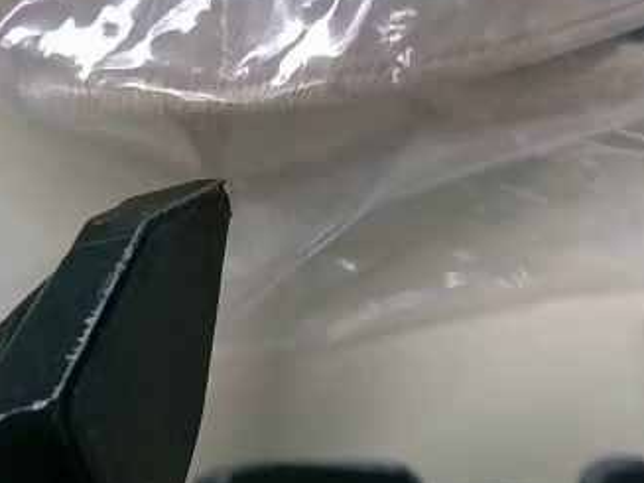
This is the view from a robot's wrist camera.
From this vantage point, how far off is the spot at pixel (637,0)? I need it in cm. Approx. 10.4cm.
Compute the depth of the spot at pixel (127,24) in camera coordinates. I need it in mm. Approx. 100mm.
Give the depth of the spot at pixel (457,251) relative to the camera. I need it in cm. Approx. 11.8cm.
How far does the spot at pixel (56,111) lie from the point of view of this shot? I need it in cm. Approx. 9.6cm.
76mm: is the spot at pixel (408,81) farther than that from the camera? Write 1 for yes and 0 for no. 1
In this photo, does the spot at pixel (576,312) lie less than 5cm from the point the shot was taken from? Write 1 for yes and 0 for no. 0
